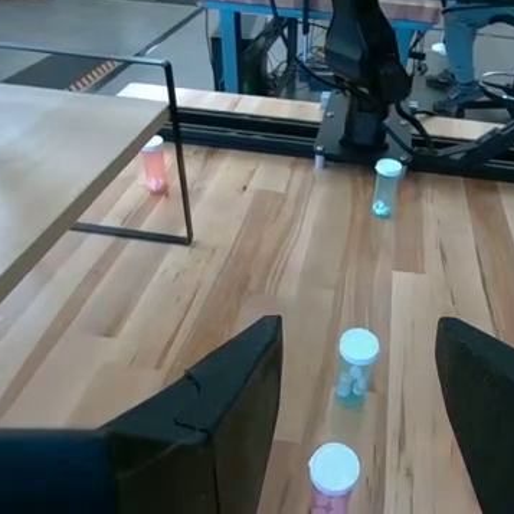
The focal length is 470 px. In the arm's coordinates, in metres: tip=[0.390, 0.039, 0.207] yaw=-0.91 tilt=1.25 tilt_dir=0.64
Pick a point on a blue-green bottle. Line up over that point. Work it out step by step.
Blue-green bottle: pixel (359, 362)
Where the gripper would land: below the image
Offset right in the image ≈ 0.019 m
Offset up in the image ≈ 0.123 m
Image right, in the arm's axes = (cos(yaw), sin(yaw)) = (cos(-0.91), sin(-0.91)) = (0.614, -0.790)
Image up, in the arm's axes = (-sin(yaw), cos(yaw)) = (0.790, 0.614)
Move = offset right · image right + offset up · image up = 0.019 · (0.614, -0.790) + 0.123 · (0.790, 0.614) = (0.109, 0.061) m
New position = tip + move = (0.390, 0.039) + (0.109, 0.061) = (0.499, 0.100) m
Length of the move = √(0.109² + 0.061²) = 0.125 m
Lined up to begin with (within 0.02 m)? 0.125 ≥ 0.02, so no
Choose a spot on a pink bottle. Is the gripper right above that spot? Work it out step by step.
Pink bottle: pixel (333, 475)
Where the gripper would land: below the image
Offset right in the image ≈ 0.001 m
Offset up in the image ≈ 0.046 m
Image right, in the arm's axes = (cos(yaw), sin(yaw)) = (cos(-0.91), sin(-0.91)) = (0.614, -0.790)
Image up, in the arm's axes = (-sin(yaw), cos(yaw)) = (0.790, 0.614)
Move = offset right · image right + offset up · image up = 0.001 · (0.614, -0.790) + 0.046 · (0.790, 0.614) = (0.037, 0.027) m
New position = tip + move = (0.390, 0.039) + (0.037, 0.027) = (0.427, 0.066) m
Length of the move = √(0.037² + 0.027²) = 0.046 m
Lined up (within 0.02 m)? 0.046 ≥ 0.02, so no
